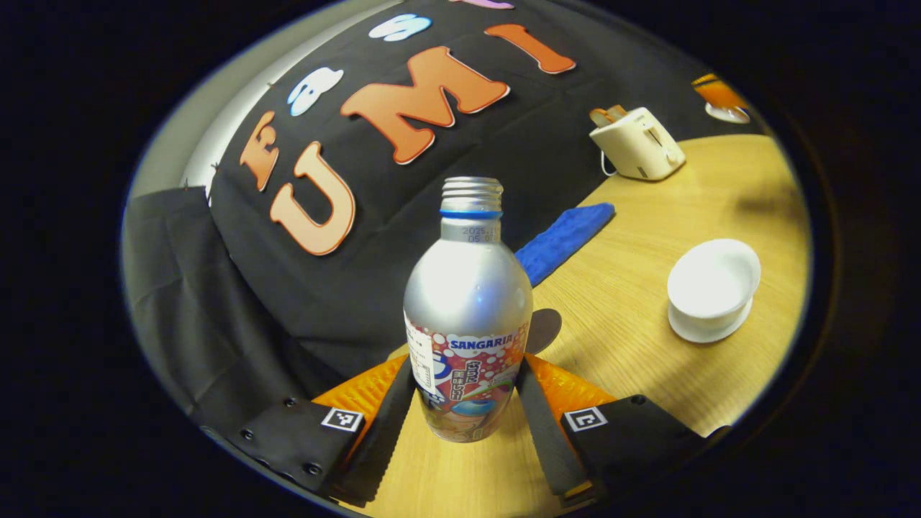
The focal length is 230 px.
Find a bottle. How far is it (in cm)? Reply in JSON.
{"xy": [468, 303], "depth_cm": 8.6}
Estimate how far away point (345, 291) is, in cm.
58.6
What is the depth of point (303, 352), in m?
0.585
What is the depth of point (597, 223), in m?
0.361
